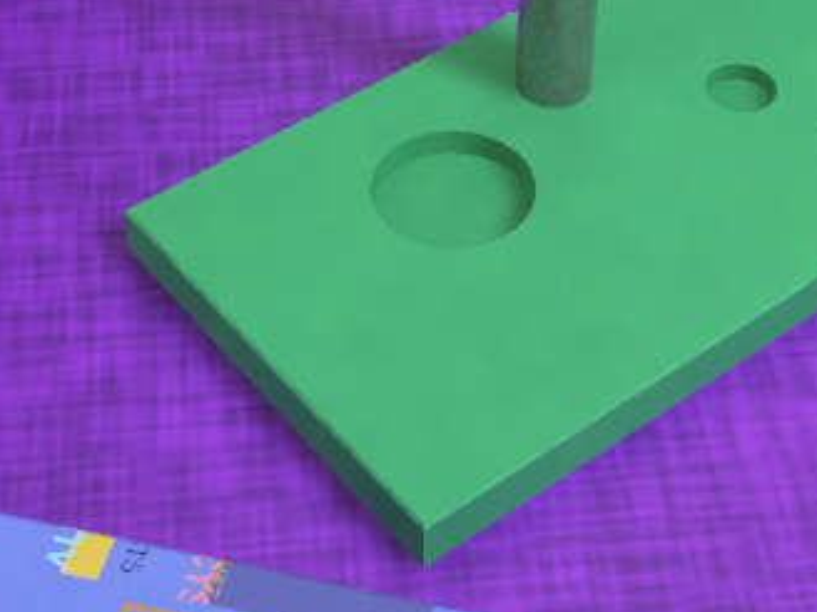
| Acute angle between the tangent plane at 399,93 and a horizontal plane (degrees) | 0 |
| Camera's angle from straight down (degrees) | 42 |
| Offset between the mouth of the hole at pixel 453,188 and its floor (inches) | 0.2 |
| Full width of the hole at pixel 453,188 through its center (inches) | 0.9 |
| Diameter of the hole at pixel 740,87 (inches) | 0.4 |
